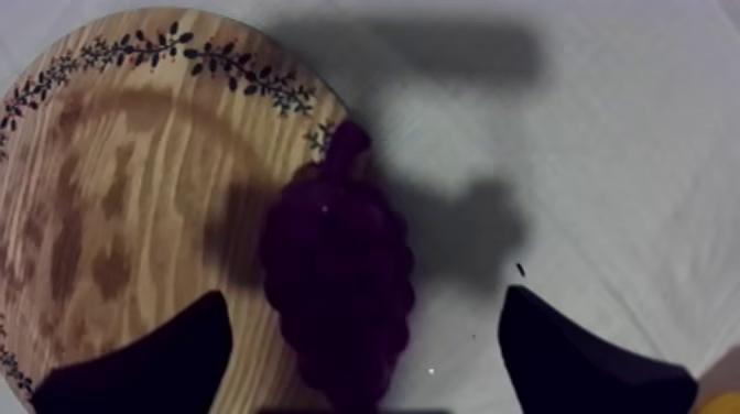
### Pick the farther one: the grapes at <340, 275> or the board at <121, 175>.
The board, it's more distant.

